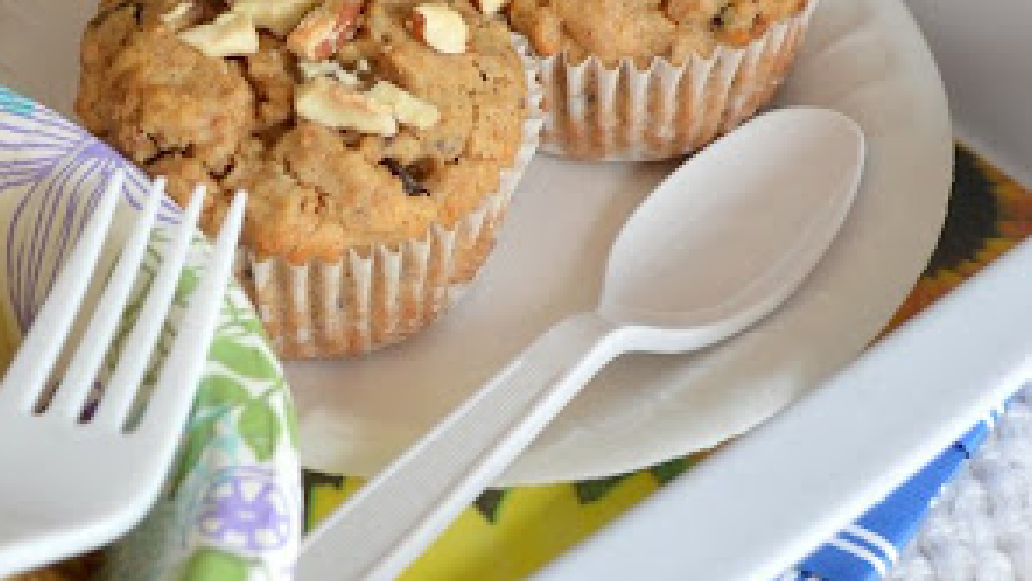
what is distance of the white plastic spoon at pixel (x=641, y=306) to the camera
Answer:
~60.6 cm
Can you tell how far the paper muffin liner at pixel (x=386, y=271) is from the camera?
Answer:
~59.8 cm
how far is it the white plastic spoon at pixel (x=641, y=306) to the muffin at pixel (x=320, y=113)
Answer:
~5.8 cm
